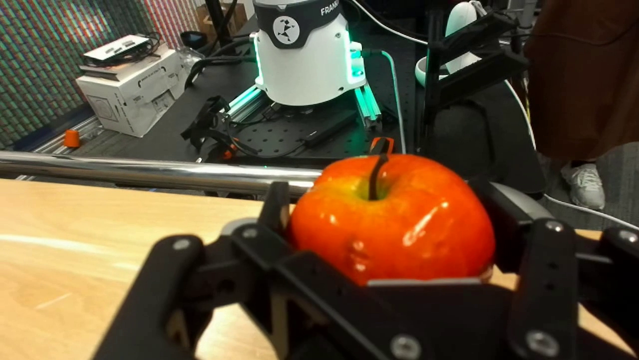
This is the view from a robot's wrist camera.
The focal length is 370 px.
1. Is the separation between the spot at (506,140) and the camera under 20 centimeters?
No
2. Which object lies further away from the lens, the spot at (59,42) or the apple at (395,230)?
spot at (59,42)
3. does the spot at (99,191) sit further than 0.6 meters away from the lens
No
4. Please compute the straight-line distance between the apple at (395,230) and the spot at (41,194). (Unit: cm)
36.8
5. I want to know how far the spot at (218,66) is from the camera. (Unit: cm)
82.6
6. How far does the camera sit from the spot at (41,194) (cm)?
34.7
